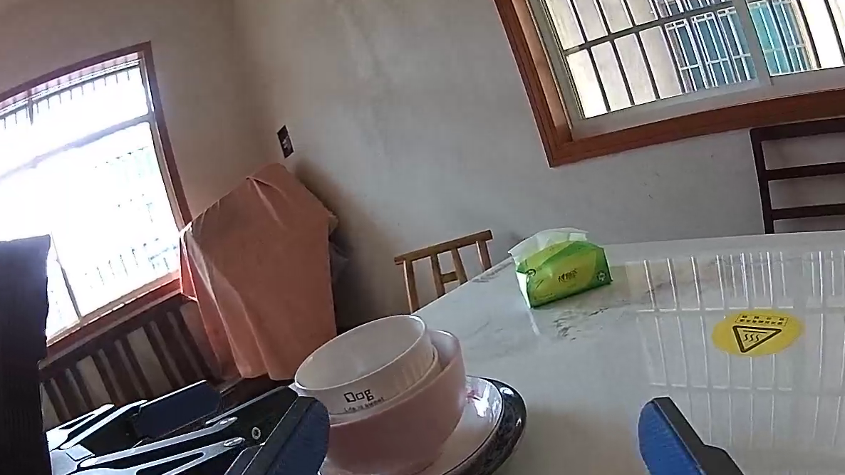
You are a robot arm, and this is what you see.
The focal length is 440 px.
The green tissue pack at <558, 263>: how wide?
Answer: 5.3 in
Range to the bowl at <400, 436>?
Answer: 10.9 in
Seen from the camera, which is farther off, the yellow warning sticker at <748, 333> or the green tissue pack at <558, 263>?
Answer: the green tissue pack
how far the bowl at <400, 436> from the yellow warning sticker at <748, 333>
Answer: 13.6 in
